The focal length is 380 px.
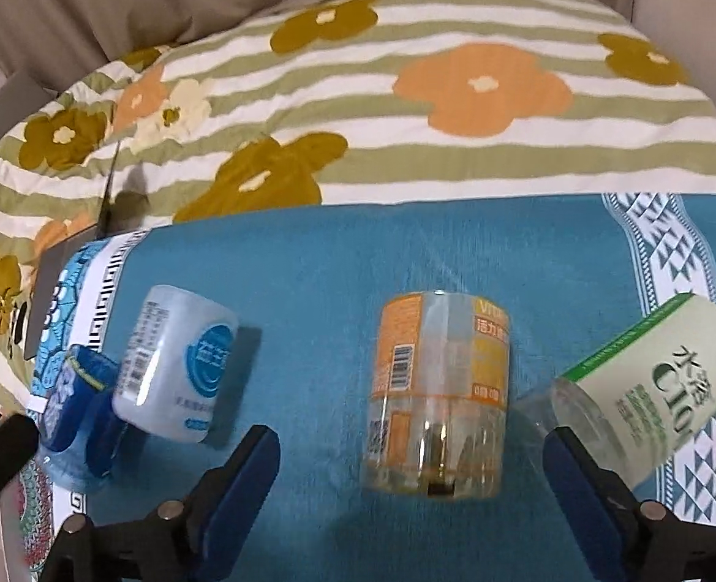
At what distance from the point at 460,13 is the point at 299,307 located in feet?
2.589

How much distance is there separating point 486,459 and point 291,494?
0.112m

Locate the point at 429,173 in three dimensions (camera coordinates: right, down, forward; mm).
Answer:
(91, -158, 480)

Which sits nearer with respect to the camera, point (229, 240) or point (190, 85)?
point (229, 240)

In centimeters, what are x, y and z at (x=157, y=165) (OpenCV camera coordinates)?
(-41.7, -26.4, 66.8)

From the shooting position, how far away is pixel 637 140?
409 millimetres

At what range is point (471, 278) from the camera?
0.676 ft

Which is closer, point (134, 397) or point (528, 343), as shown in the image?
point (134, 397)

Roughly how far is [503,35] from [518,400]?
2.427 ft

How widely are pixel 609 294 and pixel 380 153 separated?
0.405 metres

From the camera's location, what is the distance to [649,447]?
97mm

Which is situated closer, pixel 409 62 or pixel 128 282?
pixel 128 282

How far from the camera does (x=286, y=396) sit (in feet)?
0.666

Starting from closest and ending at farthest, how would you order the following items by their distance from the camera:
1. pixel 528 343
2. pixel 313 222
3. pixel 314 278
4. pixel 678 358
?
pixel 678 358 < pixel 528 343 < pixel 314 278 < pixel 313 222

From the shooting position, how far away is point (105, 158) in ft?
2.508

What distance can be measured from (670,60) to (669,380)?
839mm

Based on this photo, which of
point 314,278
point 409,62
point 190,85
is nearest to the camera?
point 314,278

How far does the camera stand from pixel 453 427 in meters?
0.123

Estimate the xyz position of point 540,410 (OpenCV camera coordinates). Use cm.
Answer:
(7.6, 4.9, 13.8)

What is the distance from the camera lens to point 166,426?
16.6 cm

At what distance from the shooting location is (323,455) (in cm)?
18.4

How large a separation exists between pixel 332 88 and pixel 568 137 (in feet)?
1.334

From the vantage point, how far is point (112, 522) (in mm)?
197
